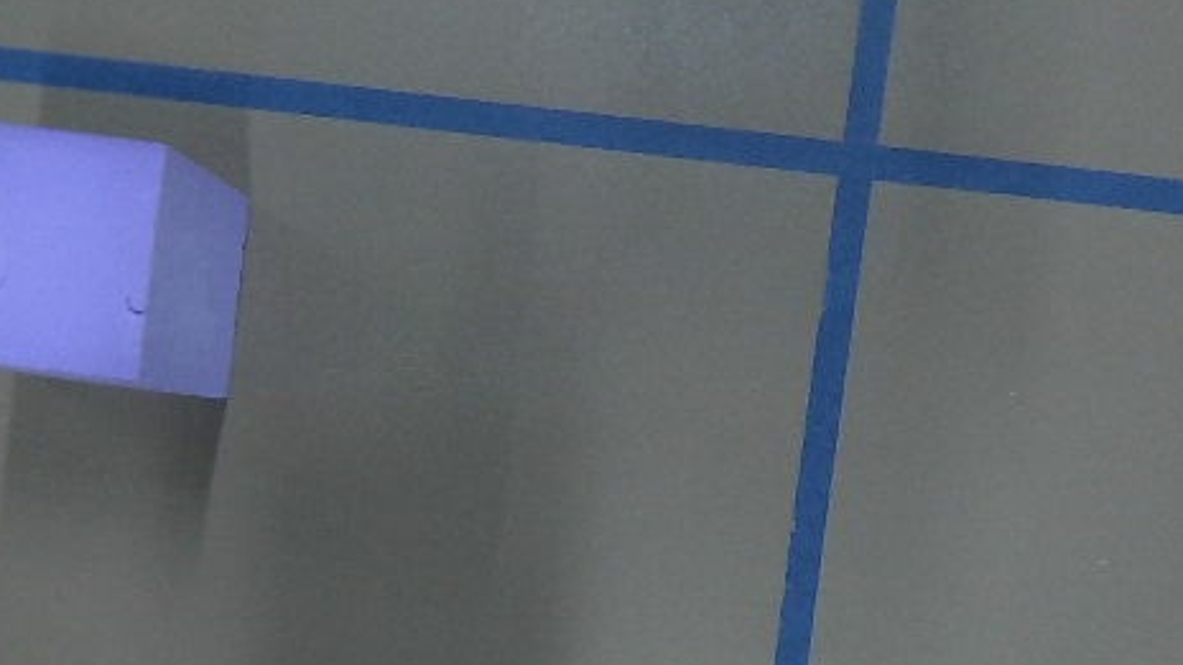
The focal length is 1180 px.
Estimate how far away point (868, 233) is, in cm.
34.8
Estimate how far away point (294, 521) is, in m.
0.354
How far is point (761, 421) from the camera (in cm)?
35.0
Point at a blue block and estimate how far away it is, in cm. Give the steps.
Pixel: (75, 253)
Edges: (64, 376), (96, 136)
Apparent size = √((96 - 64)² + (376 - 136)²) = 242 px
Physical size ≈ 6.0 cm
Depth = focal length · physical size / apparent size = 1180 · 6.0 / 242 = 29.3 cm
